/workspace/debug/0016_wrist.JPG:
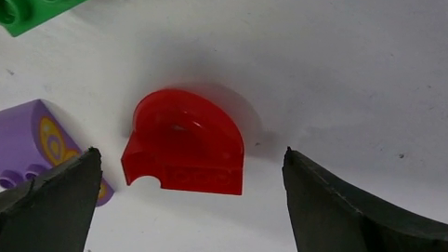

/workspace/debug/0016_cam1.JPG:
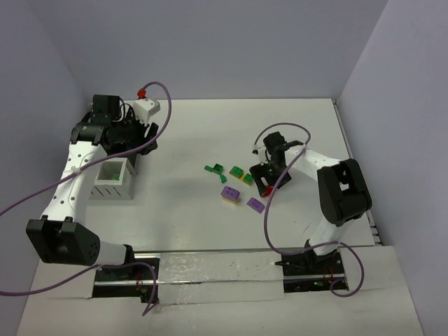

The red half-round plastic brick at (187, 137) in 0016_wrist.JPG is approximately 47 mm in width.
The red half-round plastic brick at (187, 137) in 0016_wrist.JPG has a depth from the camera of 147 mm.
